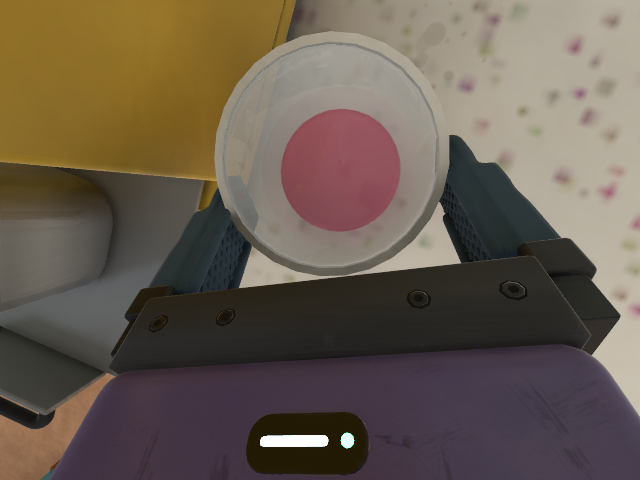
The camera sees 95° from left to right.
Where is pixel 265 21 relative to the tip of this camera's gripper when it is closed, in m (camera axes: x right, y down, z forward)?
(-0.043, -0.106, 0.033)

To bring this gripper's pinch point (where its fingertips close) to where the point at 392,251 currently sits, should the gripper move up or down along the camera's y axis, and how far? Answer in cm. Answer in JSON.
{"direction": "down", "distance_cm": 3.4}

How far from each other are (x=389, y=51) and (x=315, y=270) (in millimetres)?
88

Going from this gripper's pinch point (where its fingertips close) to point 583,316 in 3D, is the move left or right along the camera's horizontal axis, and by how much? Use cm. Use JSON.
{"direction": "right", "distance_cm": 4.5}

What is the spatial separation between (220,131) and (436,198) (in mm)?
92

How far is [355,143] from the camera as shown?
0.553 feet

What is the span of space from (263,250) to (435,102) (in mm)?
89

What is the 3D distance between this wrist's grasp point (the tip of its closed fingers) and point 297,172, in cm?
3.6

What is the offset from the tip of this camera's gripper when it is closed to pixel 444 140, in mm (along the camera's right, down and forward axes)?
(37, -7, -41)

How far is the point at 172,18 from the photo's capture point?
116mm

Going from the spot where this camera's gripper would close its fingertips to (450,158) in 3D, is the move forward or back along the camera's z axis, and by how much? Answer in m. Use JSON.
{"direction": "back", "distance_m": 0.033}

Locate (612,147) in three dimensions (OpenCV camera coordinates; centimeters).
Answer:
(20.6, -6.5, 20.7)

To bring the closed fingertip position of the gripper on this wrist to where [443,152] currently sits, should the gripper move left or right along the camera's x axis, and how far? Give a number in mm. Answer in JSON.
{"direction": "right", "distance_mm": 37}

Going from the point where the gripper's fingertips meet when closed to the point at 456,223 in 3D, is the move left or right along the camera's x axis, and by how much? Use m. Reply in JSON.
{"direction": "right", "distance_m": 0.045}

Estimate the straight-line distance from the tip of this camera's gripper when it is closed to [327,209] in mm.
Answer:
29

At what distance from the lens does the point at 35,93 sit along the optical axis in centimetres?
8.2

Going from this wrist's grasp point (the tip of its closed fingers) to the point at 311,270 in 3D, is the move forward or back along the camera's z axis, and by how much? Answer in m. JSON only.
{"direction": "back", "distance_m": 0.025}

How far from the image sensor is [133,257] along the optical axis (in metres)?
0.24

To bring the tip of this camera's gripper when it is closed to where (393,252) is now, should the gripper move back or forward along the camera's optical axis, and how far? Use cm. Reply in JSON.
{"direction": "back", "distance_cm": 3.2}

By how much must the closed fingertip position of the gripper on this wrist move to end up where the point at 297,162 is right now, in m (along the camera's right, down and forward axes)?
(-0.022, -0.017, 0.025)
